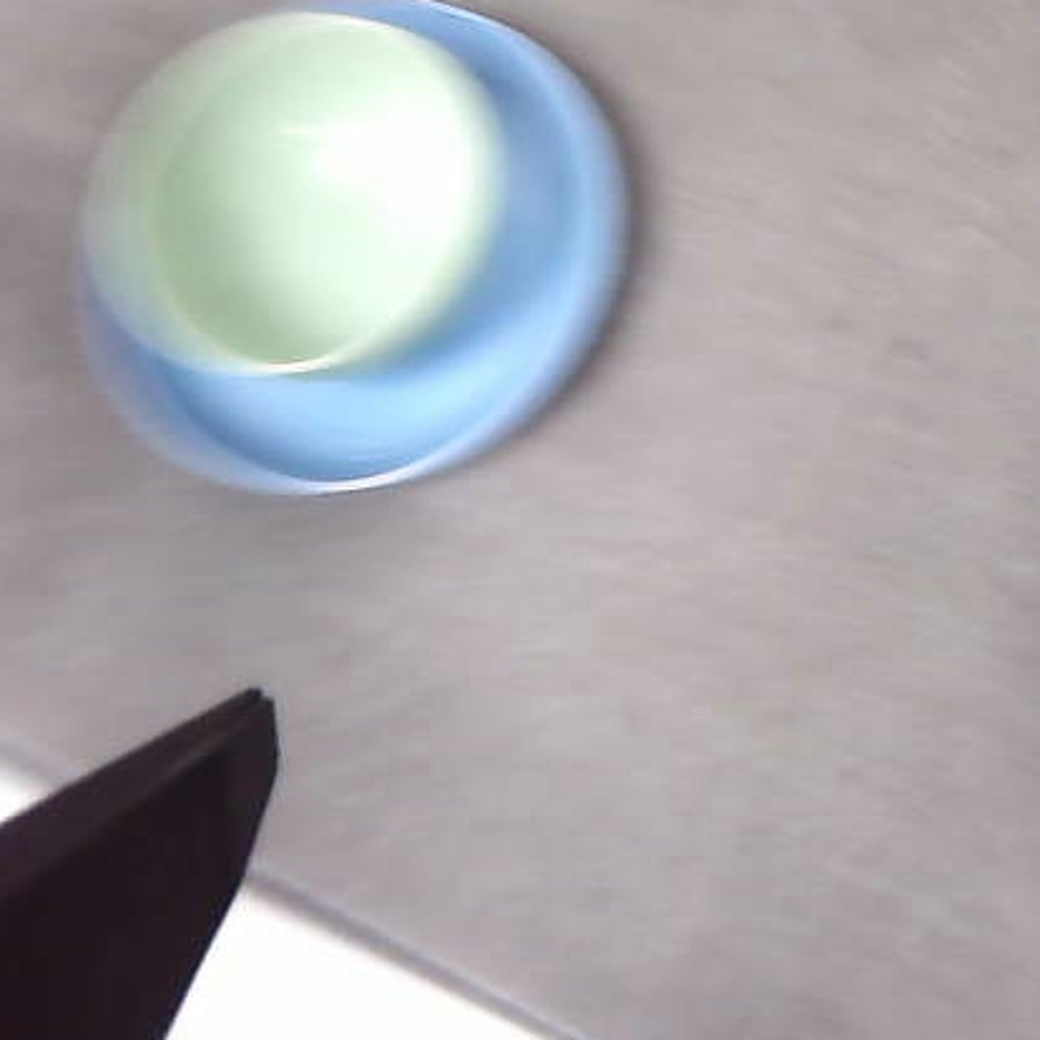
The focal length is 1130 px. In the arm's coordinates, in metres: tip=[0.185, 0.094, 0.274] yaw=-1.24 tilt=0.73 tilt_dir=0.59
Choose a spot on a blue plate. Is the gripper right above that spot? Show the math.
Blue plate: at (383, 423)
Where the gripper would land: (868, 805)
Offset right in the picture ≈ -0.169 m
Offset up in the picture ≈ 0.133 m
Picture right, in the arm's axes = (cos(yaw), sin(yaw)) = (cos(-1.24), sin(-1.24)) = (0.325, -0.946)
Picture up, in the arm's axes = (-sin(yaw), cos(yaw)) = (0.946, 0.325)
Move = offset right × picture right + offset up × picture up = -0.169 × (0.325, -0.946) + 0.133 × (0.946, 0.325) = (0.071, 0.203) m
Target = tip + move = (0.185, 0.094) + (0.071, 0.203) = (0.256, 0.297) m
Length of the move = √(0.071² + 0.203²) = 0.215 m
Lined up (within 0.02 m)? 0.215 ≥ 0.02, so no
